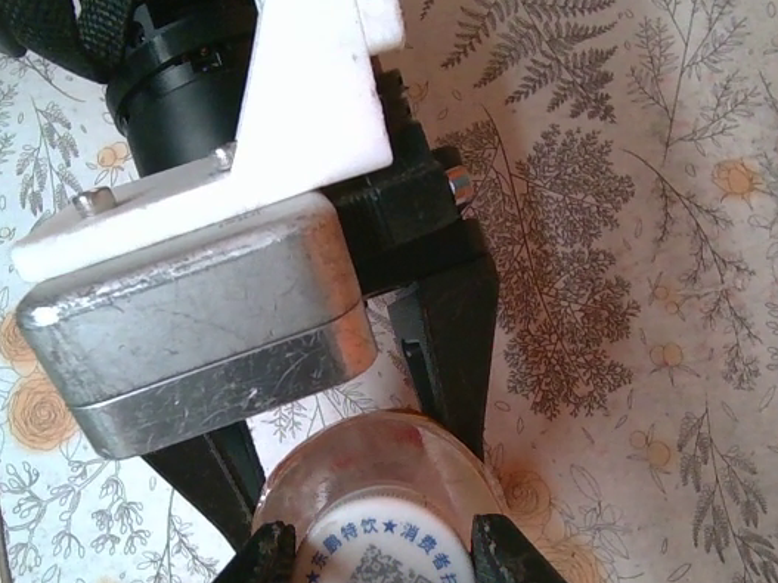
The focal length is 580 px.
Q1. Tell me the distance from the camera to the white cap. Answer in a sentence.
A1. The picture puts the white cap at a depth of 87 mm.

